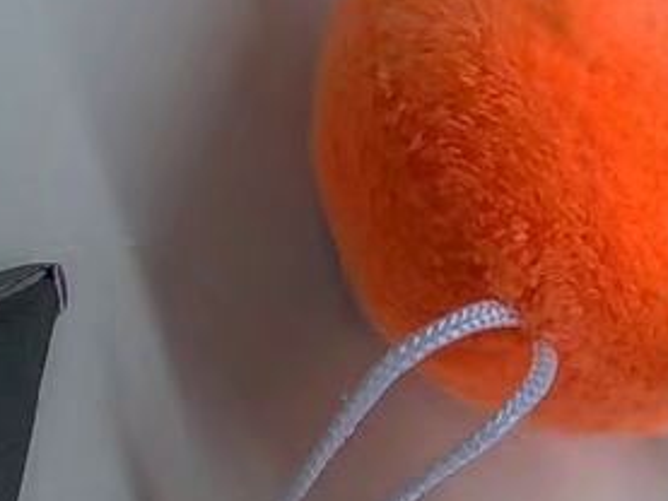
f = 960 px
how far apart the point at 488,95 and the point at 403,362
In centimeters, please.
2.8

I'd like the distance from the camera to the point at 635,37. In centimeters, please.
10.7

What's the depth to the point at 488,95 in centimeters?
9.3

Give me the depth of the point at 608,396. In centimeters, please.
9.5

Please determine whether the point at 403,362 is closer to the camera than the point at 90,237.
yes

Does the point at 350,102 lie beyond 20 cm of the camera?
no

